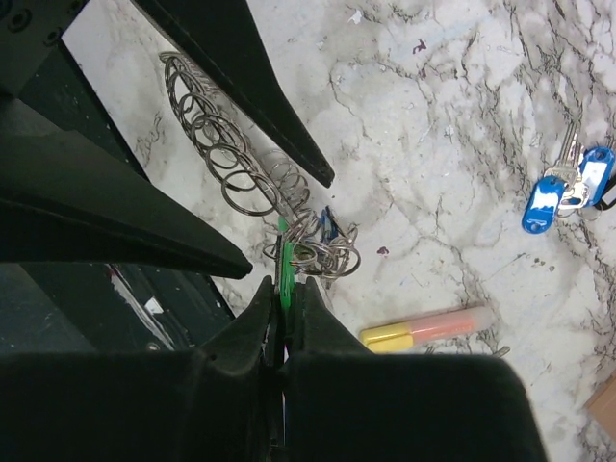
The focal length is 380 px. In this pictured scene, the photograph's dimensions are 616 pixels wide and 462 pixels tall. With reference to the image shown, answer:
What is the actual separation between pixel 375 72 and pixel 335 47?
1.24 inches

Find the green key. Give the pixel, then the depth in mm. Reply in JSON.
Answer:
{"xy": [286, 252], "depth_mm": 119}

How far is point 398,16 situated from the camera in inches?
9.39

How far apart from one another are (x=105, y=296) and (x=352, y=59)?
0.27 m

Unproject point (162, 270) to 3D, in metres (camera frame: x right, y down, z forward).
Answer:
(-0.122, 0.030, 0.308)

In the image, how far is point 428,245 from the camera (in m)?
0.31

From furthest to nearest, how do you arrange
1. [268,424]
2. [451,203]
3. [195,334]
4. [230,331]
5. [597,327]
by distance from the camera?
[597,327] → [195,334] → [451,203] → [230,331] → [268,424]

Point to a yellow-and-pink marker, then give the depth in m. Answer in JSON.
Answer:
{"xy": [428, 330], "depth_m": 0.334}

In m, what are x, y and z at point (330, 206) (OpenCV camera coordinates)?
(0.015, -0.021, 0.292)

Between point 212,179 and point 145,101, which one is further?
point 212,179

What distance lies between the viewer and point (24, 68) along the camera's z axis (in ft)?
0.32

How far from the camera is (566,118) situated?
273 millimetres

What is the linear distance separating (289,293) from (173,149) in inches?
7.46

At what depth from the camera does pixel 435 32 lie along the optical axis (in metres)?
0.24

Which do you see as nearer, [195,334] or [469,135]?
[469,135]

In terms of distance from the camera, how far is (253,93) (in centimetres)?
8.1

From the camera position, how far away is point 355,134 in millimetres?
269

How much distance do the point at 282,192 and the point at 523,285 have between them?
23.1 cm

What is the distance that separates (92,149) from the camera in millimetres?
101

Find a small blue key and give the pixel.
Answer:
[327, 224]
